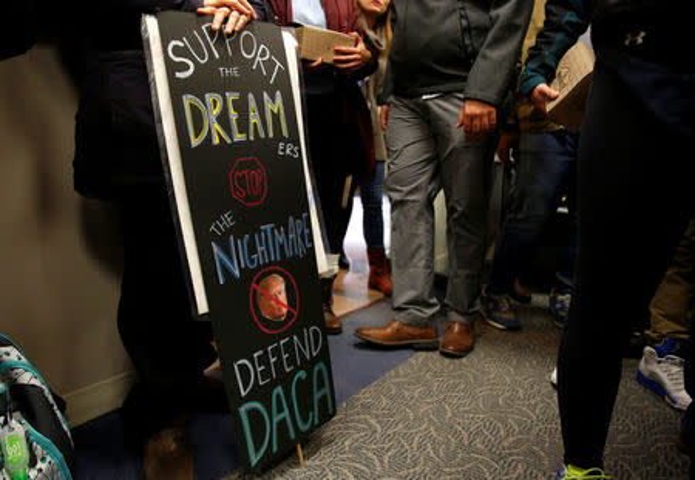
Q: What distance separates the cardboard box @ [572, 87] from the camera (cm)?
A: 146.7 cm
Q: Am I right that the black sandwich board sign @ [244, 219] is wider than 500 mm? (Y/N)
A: N
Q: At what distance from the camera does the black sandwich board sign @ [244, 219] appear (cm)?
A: 133.3 cm
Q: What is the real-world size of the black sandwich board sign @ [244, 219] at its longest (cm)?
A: 103.6 cm
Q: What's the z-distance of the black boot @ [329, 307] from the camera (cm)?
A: 232.5 cm
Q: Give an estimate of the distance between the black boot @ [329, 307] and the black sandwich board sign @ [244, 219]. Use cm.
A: 105.7 cm
